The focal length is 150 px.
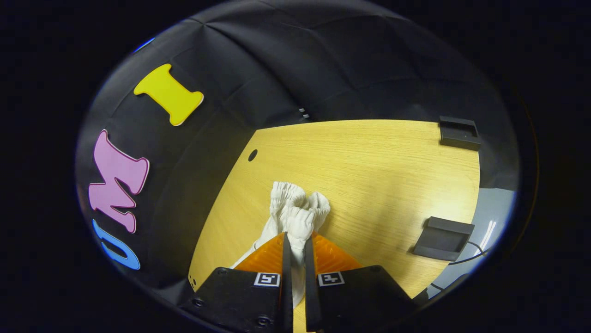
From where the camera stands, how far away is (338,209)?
0.21m

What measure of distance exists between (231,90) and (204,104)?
11.3 centimetres

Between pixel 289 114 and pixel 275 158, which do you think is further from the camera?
pixel 289 114

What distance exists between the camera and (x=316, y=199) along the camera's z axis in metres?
0.20

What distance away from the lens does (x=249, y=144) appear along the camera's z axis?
56.9cm

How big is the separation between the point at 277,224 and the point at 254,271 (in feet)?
0.28

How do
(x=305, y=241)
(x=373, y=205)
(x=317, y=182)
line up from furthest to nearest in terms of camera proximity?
(x=317, y=182) > (x=373, y=205) > (x=305, y=241)

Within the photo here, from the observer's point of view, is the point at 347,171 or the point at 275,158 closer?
the point at 347,171

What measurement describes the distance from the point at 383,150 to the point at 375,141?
0.090 feet

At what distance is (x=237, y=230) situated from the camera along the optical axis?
345 millimetres

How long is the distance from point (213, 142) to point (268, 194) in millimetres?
326

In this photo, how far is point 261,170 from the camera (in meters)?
0.41

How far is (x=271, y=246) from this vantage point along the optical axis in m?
0.11

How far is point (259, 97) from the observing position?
1.680ft

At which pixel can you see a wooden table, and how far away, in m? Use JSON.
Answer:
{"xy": [369, 162], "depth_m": 0.214}

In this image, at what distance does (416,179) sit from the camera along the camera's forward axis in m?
0.15

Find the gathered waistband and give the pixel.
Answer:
(296,206)

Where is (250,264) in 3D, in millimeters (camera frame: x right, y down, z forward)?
(-32, 74, 79)

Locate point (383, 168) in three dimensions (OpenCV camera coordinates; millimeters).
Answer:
(130, -3, 193)
